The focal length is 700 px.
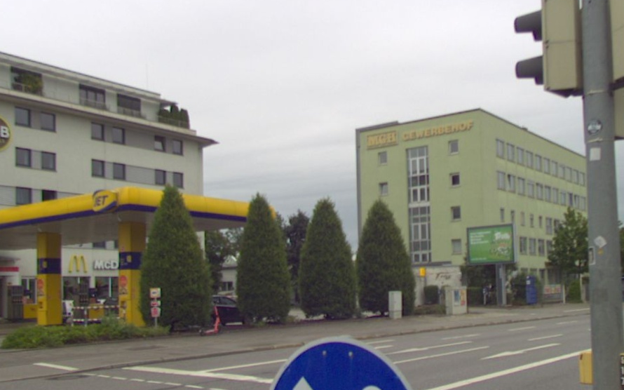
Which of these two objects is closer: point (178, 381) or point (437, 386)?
point (437, 386)

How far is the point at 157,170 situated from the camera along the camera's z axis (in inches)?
2330

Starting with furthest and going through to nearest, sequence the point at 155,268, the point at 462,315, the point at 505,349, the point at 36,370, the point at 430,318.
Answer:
the point at 462,315
the point at 430,318
the point at 155,268
the point at 505,349
the point at 36,370

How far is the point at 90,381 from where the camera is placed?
1399 centimetres

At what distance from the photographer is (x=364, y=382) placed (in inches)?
466

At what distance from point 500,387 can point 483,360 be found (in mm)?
4747

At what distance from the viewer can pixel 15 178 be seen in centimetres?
4906

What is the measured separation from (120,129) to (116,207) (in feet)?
100

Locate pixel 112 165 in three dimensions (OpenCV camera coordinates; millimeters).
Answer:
(-15644, -2214, 55591)

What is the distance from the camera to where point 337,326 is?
3111cm

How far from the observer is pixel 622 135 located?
159 inches

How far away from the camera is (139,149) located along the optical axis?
190 ft

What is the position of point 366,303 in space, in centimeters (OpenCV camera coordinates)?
(291, 566, 3706)

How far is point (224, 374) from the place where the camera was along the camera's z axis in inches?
572

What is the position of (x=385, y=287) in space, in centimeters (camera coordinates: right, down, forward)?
(390, 477, 3642)

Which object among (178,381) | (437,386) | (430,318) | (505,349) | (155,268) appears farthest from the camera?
(430,318)

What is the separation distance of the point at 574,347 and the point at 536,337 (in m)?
5.38

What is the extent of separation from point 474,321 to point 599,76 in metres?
33.7

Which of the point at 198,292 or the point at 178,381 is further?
the point at 198,292

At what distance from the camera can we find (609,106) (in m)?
4.05

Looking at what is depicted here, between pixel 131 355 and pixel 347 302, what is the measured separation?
1529 cm

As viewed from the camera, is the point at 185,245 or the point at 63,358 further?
the point at 185,245

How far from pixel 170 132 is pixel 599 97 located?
58.6 meters
